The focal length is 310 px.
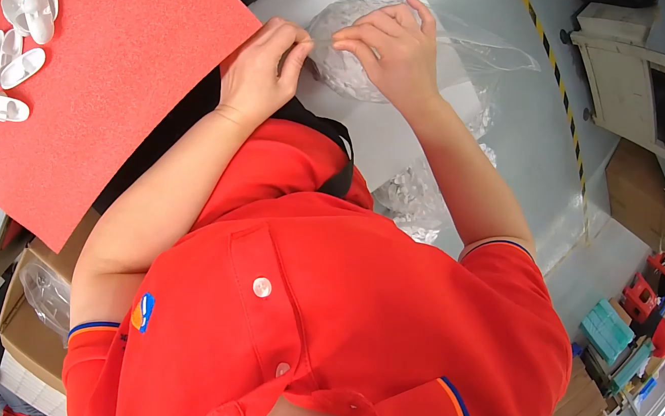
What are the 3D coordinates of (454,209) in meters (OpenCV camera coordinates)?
(0.142, 0.001, 0.343)

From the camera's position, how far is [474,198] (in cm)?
32.0

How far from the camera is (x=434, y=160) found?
0.33 meters

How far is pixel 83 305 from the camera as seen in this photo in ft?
0.64

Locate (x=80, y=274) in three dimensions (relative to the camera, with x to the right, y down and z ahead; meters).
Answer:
(-0.226, 0.060, 0.210)

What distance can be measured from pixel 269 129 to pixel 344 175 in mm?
101

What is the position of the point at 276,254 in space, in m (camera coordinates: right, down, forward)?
(-0.033, 0.027, 0.181)

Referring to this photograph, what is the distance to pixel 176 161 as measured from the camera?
0.873ft

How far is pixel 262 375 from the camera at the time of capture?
0.514 feet

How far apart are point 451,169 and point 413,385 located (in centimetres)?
23.2

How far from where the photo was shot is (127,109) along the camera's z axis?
0.22 meters

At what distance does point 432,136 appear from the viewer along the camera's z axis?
308 mm

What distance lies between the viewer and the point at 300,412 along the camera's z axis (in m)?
0.15

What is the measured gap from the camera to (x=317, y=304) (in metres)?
0.17

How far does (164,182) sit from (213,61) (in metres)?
0.12

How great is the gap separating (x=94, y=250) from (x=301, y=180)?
219 millimetres
